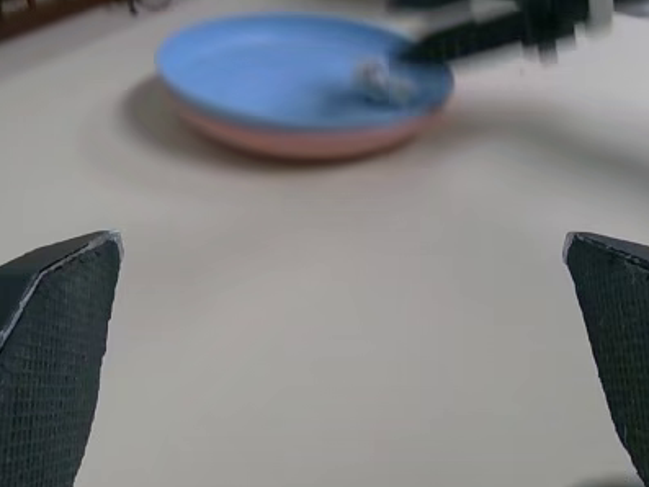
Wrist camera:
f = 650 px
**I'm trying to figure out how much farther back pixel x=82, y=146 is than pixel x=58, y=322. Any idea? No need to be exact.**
about 0.29 m

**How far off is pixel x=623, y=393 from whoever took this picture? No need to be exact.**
about 0.09 m

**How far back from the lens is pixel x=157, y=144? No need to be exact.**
about 0.37 m

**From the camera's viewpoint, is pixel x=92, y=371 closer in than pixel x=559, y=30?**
yes

